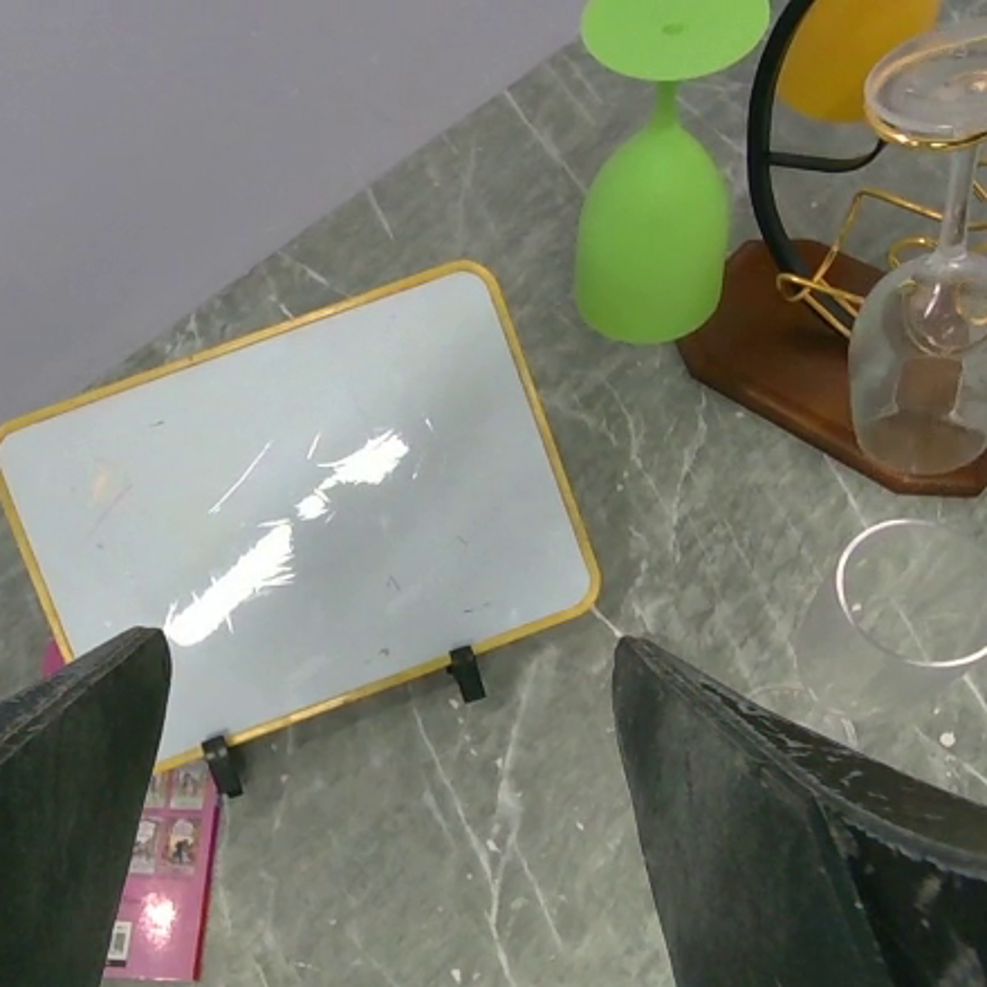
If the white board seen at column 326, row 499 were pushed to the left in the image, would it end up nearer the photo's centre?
No
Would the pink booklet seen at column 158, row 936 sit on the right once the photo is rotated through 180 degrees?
Yes
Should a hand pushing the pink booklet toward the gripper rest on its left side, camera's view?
Yes
